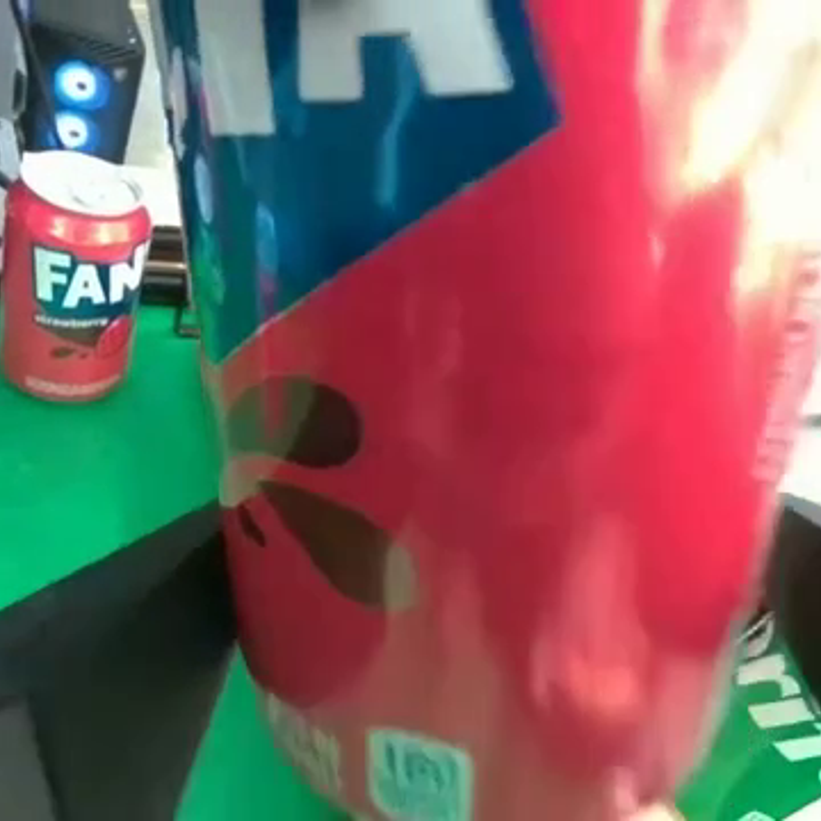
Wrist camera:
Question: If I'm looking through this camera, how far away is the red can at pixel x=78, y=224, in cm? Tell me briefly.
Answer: Along the camera's viewing axis, the red can at pixel x=78, y=224 is 33.8 cm out.

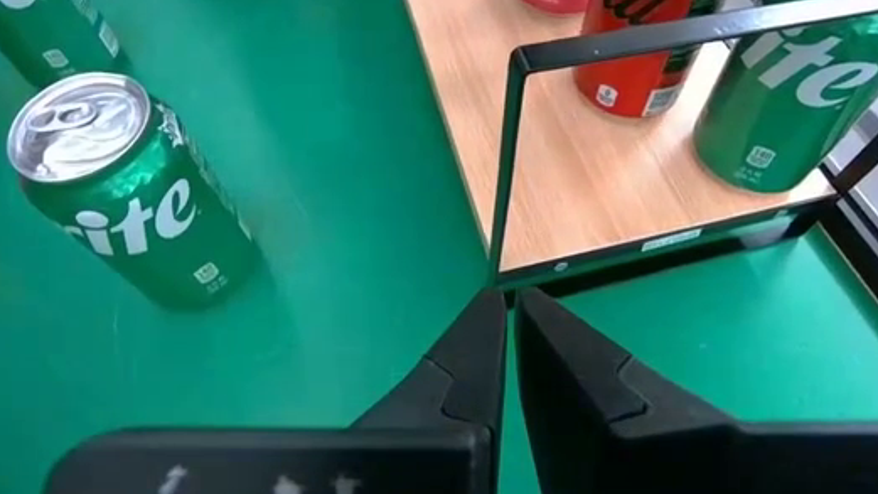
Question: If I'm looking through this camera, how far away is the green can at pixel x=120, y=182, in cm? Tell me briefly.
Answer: Along the camera's viewing axis, the green can at pixel x=120, y=182 is 21.2 cm out.

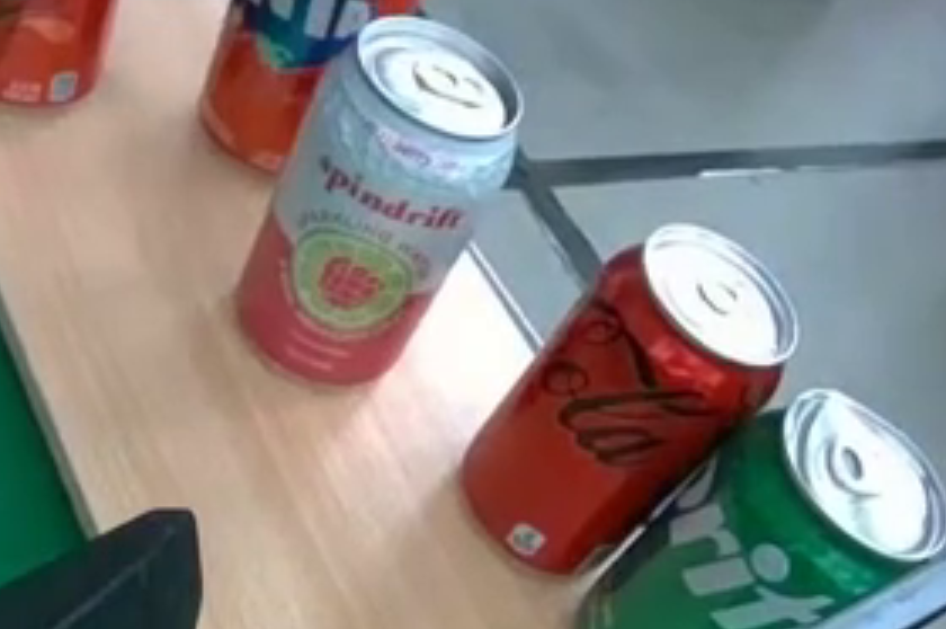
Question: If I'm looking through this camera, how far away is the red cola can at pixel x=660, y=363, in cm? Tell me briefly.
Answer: Along the camera's viewing axis, the red cola can at pixel x=660, y=363 is 31.6 cm out.

